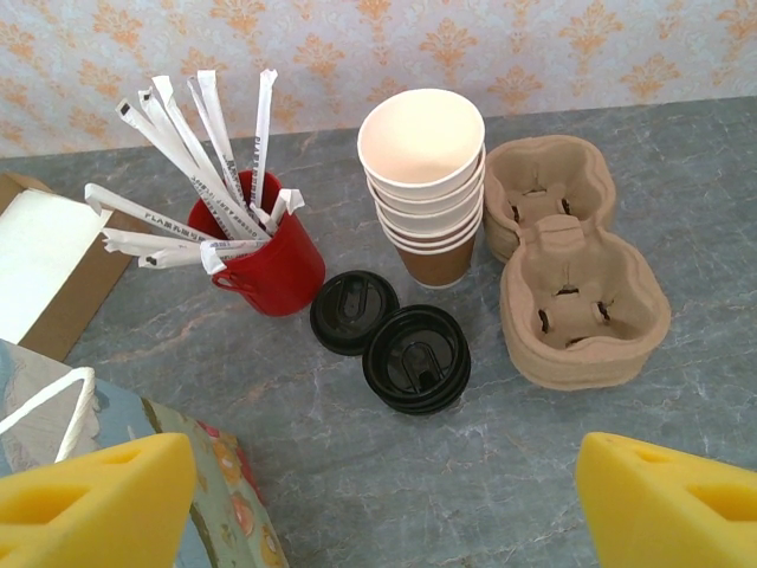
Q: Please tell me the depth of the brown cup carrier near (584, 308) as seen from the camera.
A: About 14.3 in from the camera.
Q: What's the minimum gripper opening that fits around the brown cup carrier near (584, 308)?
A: The brown cup carrier near (584, 308): about 3.8 in.
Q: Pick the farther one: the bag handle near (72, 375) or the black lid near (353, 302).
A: The more distant is the black lid.
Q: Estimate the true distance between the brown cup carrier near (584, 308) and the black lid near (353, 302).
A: It's about 8.2 in.
